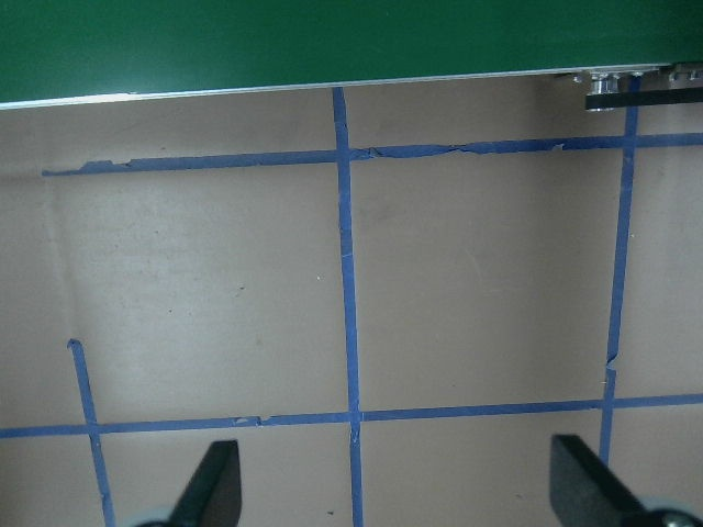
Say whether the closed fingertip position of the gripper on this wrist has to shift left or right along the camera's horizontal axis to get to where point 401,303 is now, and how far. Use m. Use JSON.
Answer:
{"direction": "right", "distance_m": 0.031}

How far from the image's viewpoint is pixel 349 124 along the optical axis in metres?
0.419

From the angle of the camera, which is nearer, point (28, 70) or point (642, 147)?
point (28, 70)

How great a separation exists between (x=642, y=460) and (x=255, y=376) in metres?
0.384

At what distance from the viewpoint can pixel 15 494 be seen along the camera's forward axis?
0.497 metres

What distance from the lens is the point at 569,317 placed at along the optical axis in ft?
1.513

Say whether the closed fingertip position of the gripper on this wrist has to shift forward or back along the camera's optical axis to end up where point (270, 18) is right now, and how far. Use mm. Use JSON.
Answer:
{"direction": "forward", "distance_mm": 174}

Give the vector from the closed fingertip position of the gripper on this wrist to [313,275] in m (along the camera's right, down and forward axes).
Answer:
(-0.047, -0.048, 0.289)

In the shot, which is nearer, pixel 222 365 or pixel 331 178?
pixel 331 178

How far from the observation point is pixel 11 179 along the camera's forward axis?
425 millimetres

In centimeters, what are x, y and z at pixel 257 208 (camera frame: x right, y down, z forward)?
(-8.2, -4.7, 43.4)

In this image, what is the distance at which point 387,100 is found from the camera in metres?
0.415

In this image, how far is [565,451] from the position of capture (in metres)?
0.135

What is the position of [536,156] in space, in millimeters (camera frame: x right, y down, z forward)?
(153, -90, 427)

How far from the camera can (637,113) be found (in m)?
0.420

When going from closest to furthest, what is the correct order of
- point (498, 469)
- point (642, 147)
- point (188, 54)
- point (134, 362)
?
point (188, 54)
point (642, 147)
point (134, 362)
point (498, 469)

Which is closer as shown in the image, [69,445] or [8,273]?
[8,273]

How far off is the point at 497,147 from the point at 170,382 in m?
0.357

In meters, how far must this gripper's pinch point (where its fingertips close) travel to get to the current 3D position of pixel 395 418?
0.336

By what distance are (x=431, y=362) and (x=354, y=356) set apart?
0.233 ft

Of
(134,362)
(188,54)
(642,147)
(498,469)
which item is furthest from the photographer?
(498,469)

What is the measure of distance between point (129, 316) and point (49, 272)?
77mm

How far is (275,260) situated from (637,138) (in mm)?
322

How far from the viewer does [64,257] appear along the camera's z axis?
44.2cm

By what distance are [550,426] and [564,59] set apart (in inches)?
12.99

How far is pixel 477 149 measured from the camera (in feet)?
1.392

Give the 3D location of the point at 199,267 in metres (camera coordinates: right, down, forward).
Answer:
(-0.135, 0.003, 0.445)
